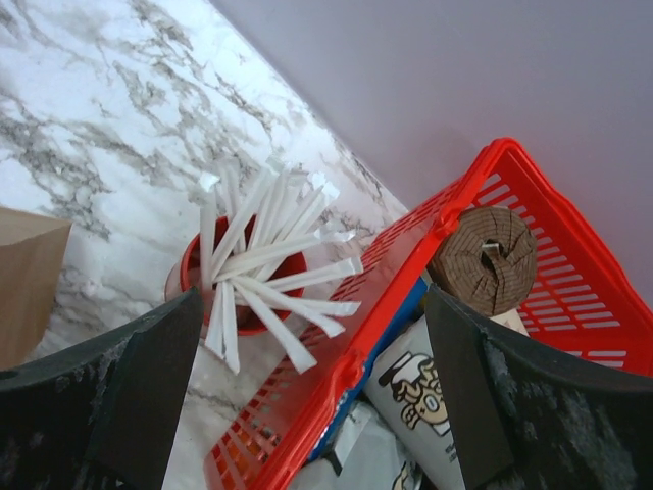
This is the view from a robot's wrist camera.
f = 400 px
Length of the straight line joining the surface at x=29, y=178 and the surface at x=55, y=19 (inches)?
It's about 7.7 in.
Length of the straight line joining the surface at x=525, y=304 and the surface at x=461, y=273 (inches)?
It's about 9.2 in.
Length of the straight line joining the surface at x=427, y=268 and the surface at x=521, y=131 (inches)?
It's about 8.0 in.
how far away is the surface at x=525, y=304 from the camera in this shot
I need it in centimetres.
Roughly 54.2 cm.
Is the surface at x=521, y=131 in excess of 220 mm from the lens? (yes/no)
yes
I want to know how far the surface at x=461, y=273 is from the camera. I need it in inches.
The camera is 14.5 in from the surface at x=461, y=273.
